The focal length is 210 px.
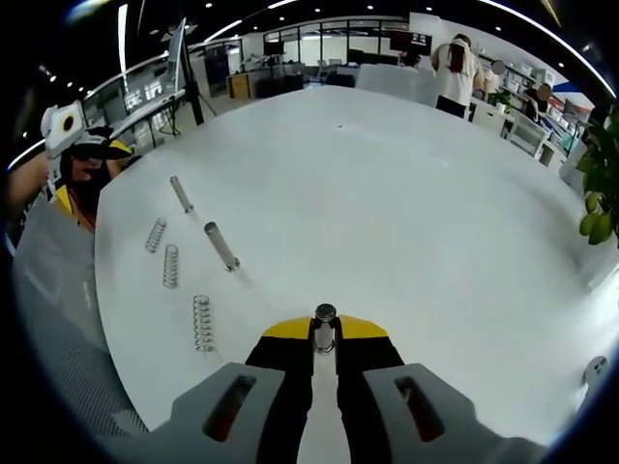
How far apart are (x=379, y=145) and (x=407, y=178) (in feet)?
0.40

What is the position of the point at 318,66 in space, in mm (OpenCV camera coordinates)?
(12, -3928, 3834)

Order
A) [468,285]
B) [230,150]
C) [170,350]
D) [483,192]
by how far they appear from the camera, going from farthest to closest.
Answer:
[230,150] > [483,192] > [468,285] > [170,350]

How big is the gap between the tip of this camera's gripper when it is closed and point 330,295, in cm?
4.7

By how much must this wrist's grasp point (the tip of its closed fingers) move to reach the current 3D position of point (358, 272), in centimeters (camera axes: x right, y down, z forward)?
(3.4, -2.1, 6.1)

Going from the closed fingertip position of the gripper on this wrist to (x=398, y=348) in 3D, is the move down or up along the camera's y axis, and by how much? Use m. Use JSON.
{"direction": "down", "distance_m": 0.035}

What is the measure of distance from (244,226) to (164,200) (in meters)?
0.19

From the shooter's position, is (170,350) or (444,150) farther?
(444,150)

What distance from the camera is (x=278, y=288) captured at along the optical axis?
177mm

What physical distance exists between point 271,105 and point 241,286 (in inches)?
27.37

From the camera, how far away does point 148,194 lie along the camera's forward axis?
296 millimetres

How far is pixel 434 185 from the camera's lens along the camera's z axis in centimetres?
28.3

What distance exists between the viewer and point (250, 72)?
144.12 inches

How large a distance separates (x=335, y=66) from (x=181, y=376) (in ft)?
17.45

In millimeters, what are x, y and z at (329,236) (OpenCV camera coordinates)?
(12, 9, 217)

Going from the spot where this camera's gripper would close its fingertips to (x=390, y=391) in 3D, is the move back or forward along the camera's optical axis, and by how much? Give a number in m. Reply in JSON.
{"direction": "back", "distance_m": 0.081}

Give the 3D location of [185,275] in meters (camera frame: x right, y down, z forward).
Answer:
(-0.143, 0.051, 0.183)

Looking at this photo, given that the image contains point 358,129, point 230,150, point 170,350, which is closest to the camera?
point 170,350

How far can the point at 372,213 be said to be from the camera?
9.46 inches

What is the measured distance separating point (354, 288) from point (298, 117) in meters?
0.50

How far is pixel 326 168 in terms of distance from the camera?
1.023ft

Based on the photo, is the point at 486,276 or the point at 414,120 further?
the point at 414,120

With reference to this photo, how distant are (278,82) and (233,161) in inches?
203.42

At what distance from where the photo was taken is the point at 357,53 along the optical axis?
10.513ft

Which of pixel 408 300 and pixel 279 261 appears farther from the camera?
pixel 279 261

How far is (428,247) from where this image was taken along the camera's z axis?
20.2 cm

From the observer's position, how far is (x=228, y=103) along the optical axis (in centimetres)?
382.8
